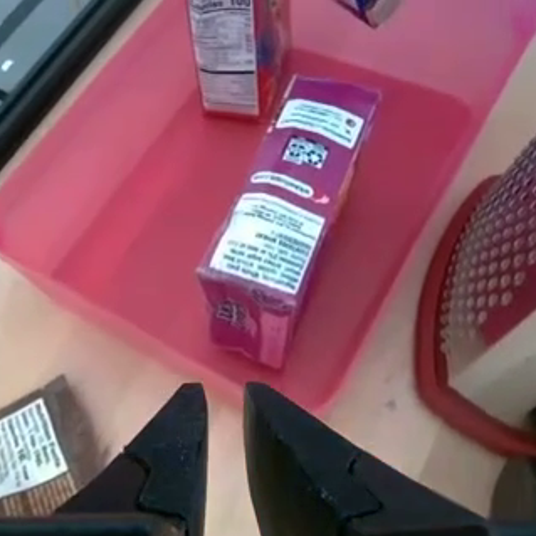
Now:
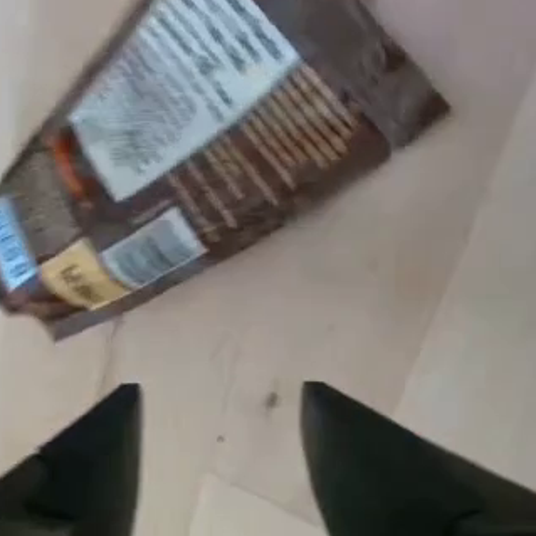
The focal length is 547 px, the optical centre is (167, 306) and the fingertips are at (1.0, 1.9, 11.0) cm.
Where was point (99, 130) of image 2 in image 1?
out of view
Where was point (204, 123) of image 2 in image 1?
[9, 484]
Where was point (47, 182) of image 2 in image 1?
out of view
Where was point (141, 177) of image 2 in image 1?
out of view
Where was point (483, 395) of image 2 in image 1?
out of view
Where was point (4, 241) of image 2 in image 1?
out of view
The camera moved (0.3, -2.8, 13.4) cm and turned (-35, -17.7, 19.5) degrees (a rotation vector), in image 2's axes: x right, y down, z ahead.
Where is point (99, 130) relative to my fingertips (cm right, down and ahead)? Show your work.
Match in image 1: out of view, so can't triangulate
Depth by eye ≈ 16.0 cm
Right of the camera = (x − centre x) × depth ÷ focal length = (99 − 167) × 16.0 ÷ 547 = -2.0 cm
Down from the camera = (y − centre y) × depth ÷ focal length = (130 − 306) × 16.0 ÷ 547 = -5.1 cm
From the fingertips = (right, down, depth) − fingertips = (-2.0, -5.1, 16.0) − (1.0, 1.9, 11.0) = (-3.0, -7.0, 5.0) cm
Between the fingers? no
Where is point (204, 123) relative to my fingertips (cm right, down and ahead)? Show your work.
Match in image 1: (9, 484)
Lens distortion: small
Corrected for the turn = (9, 484) rotated by (35, 17.7, -19.5) degrees = (193, 155)
Shift in y = 155 − 123 = 32 px
Pixels from centre = 155 − 306 = -151 px
Depth = (focal length × move down − pixels from centre × move ahead) ÷ shift = (547 × (-2.8) − (-151) × 13.4) ÷ 32 = (-1531.6 − (-2023.4)) ÷ 32 = 491.8 ÷ 32 = 15.4 cm
Right of the camera = (x − centre x) × depth ÷ focal length = (204 − 167) × 15.4 ÷ 547 = 1.0 cm
Down from the camera = (y − centre y) × depth ÷ focal length = (123 − 306) × 15.4 ÷ 547 = -5.2 cm
From the fingertips = (right, down, depth) − fingertips = (1.0, -5.2, 15.4) − (1.0, 1.9, 11.0) = (0.0, -7.1, 4.4) cm
Between the fingers? no
